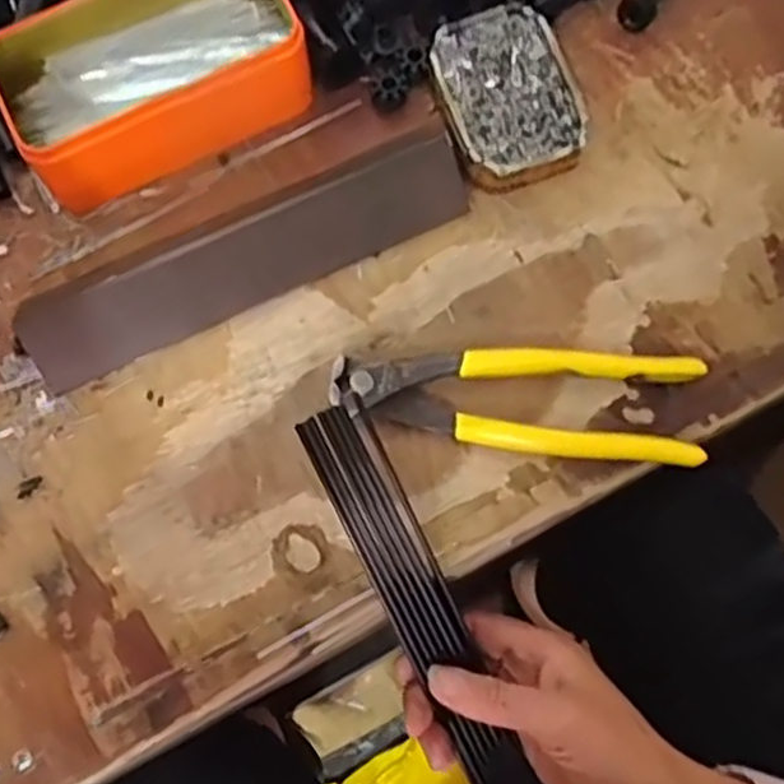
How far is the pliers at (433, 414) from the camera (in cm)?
38.5
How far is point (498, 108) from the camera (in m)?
0.41
